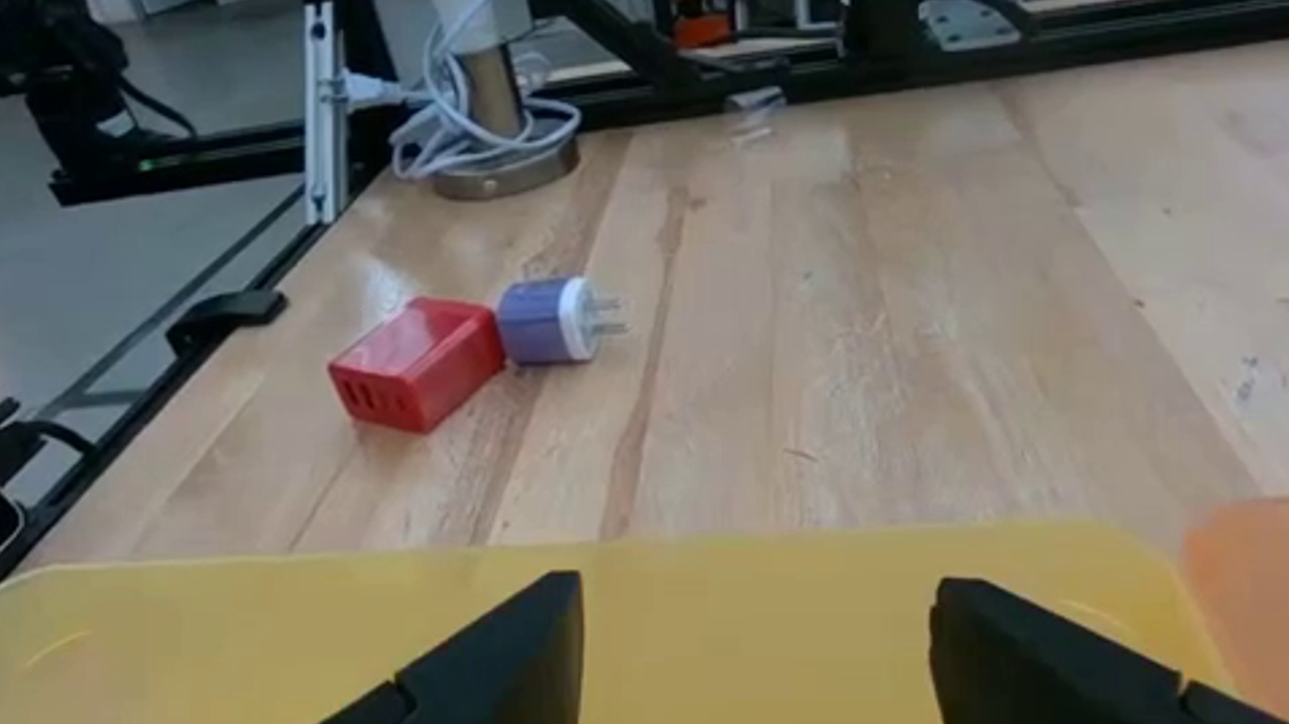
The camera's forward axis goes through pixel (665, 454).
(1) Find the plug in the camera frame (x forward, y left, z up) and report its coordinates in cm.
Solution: 34.9, 4.7, 5.5
